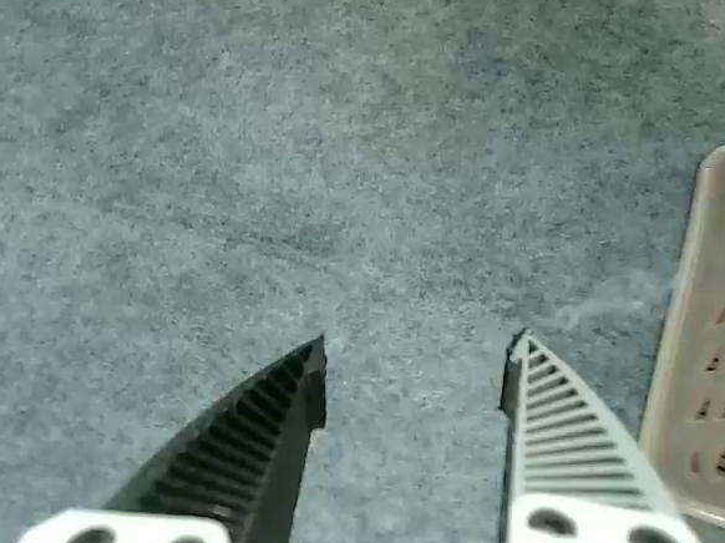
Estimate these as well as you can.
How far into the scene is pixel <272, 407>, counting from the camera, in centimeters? Approximately 10.8cm
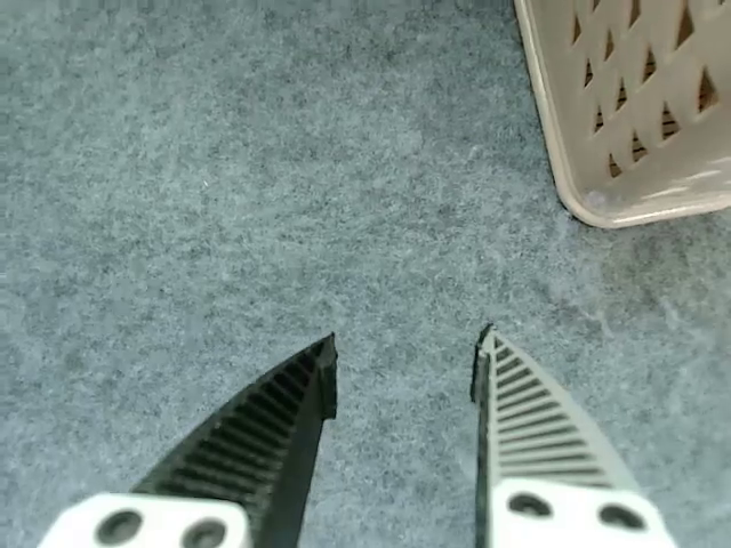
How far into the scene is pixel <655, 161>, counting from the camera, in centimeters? Approximately 14.1cm
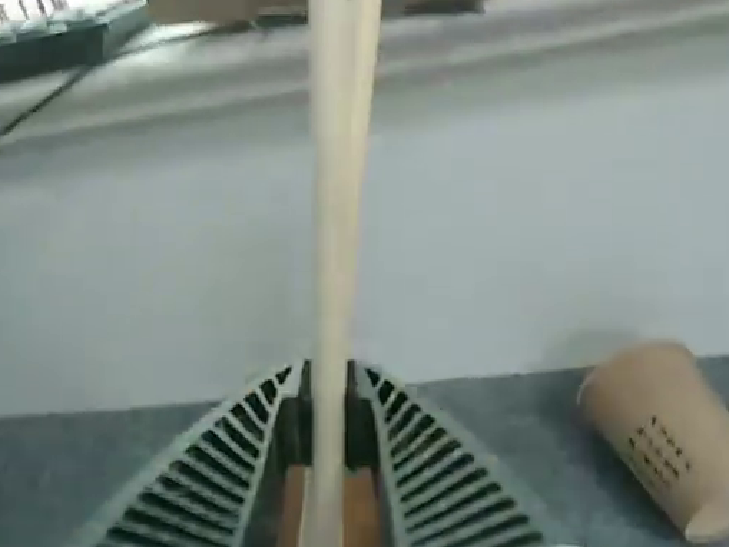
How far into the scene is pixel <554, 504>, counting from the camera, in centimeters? Approximately 37.0cm
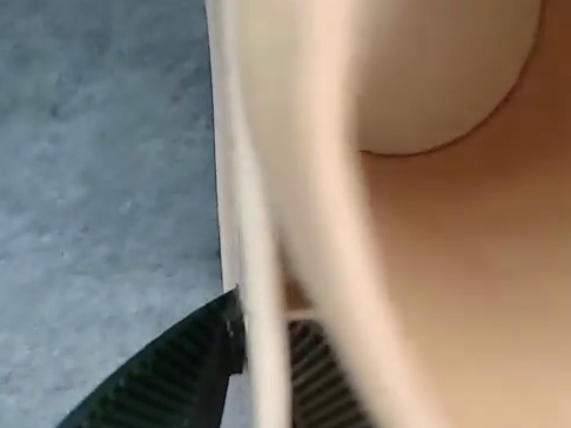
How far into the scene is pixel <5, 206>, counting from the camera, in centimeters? Approximately 22.6cm
